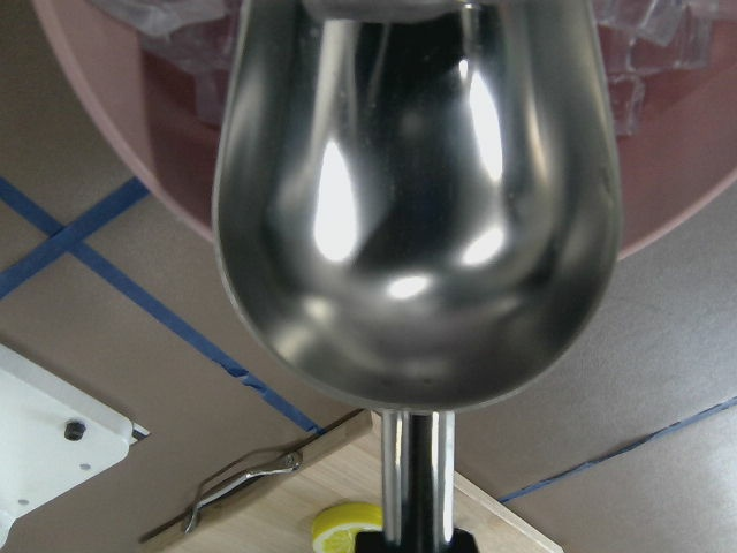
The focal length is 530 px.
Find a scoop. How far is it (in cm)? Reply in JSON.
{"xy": [418, 179], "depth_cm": 9.9}
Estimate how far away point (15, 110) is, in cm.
21.3
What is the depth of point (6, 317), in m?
0.28
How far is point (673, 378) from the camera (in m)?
0.39
